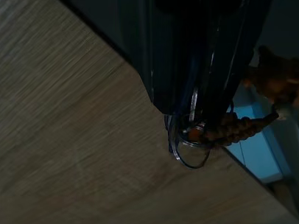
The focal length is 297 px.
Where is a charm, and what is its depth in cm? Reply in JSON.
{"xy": [285, 82], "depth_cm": 9.3}
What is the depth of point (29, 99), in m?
0.175
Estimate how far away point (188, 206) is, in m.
0.313
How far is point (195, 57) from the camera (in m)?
0.073
